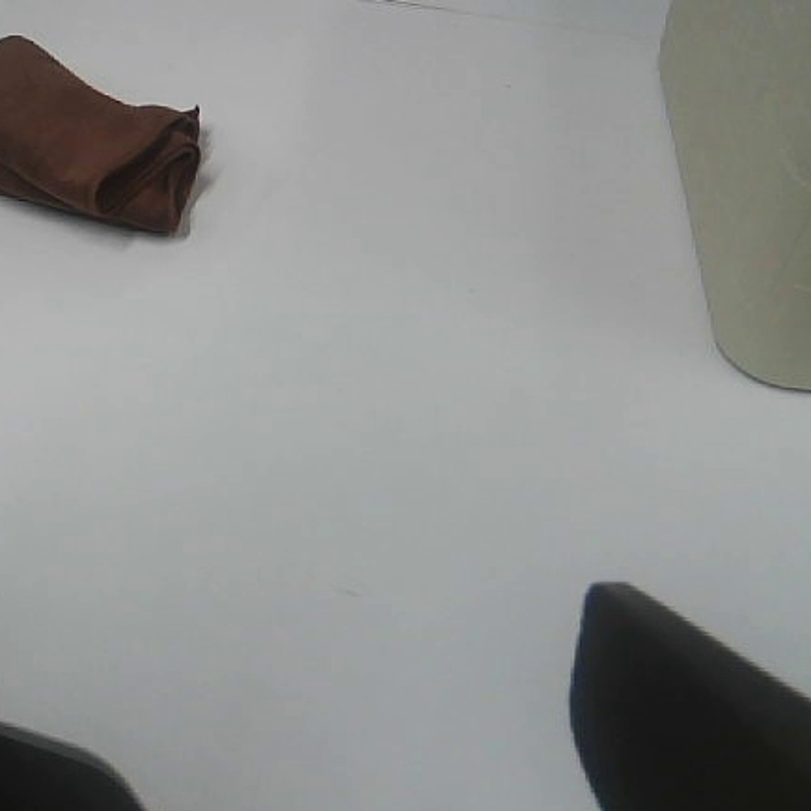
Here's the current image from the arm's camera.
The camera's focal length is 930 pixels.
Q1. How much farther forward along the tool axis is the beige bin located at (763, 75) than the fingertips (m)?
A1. 0.342 m

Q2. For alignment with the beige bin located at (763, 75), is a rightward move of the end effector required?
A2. yes

